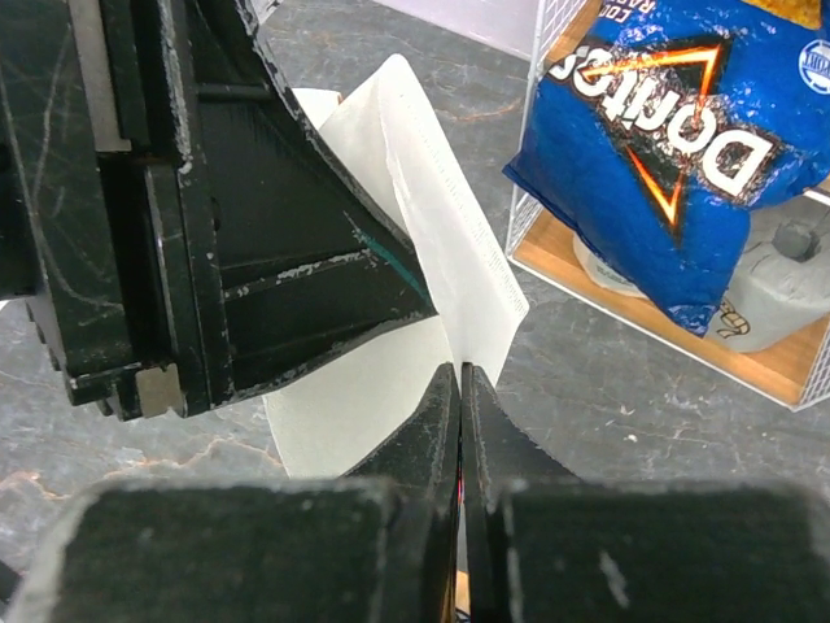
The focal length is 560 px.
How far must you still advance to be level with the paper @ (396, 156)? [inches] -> 1.7 in
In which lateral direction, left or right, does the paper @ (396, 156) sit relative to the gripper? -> left
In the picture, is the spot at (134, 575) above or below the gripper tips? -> below
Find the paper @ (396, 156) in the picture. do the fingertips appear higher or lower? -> lower
